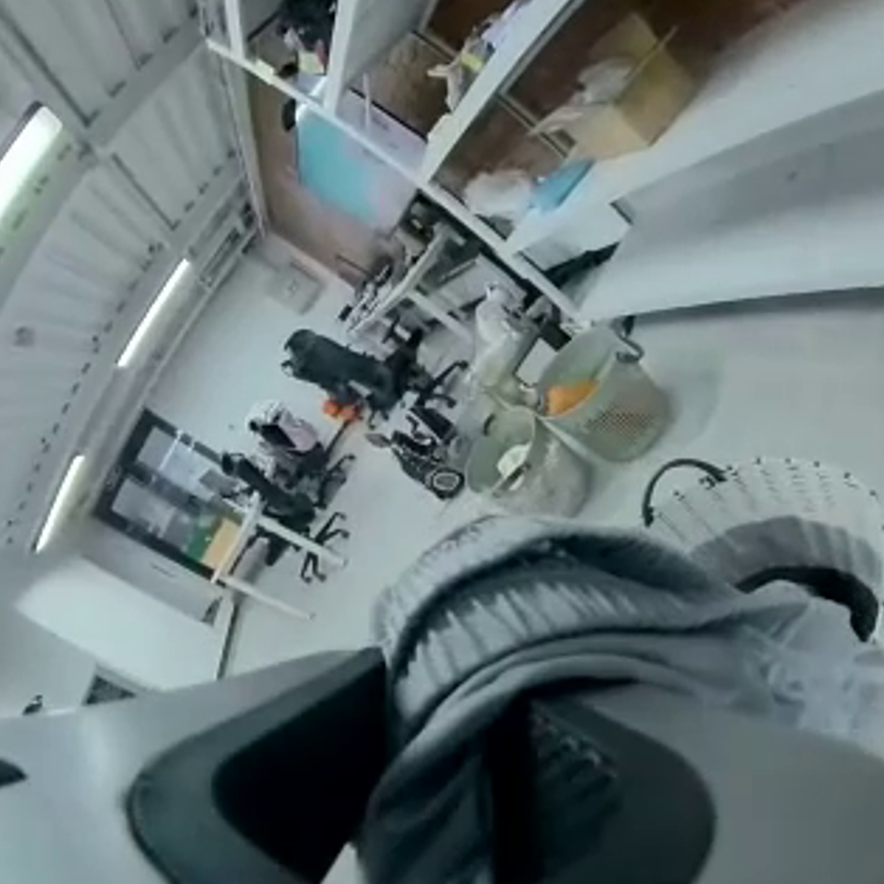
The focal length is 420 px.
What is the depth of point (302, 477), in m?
4.399
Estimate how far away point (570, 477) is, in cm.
129.8
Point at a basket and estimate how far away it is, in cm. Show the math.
Pixel: (617, 420)
Opposite edges: (567, 435), (637, 366)
Apparent size = √((637 − 567)² + (435 − 366)²) = 98 px
Physical size ≈ 28.1 cm
Depth = focal length × physical size ÷ apparent size = 420 × 28.1 ÷ 98 = 120.4 cm
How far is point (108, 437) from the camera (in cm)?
462.9
